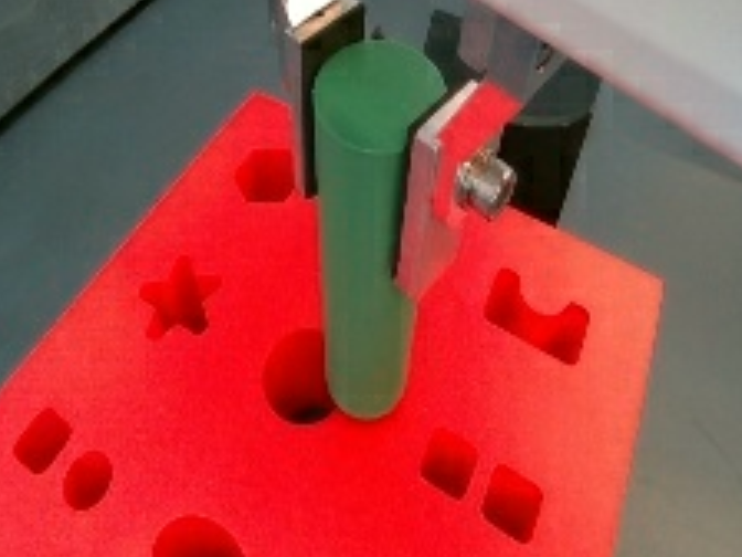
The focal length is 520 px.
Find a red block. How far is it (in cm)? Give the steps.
Position in the image: (223, 472)
Edge pixels: (4, 384), (619, 506)
Size in pixels = sqrt((619 - 4)^2 + (506 - 384)^2) = 627 px
Actual size: about 24.0 cm
Distance = focal length * actual size / size in pixels = 520 * 24.0 / 627 = 19.9 cm
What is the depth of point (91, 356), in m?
0.217
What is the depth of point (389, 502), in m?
0.185
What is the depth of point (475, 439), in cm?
19.6
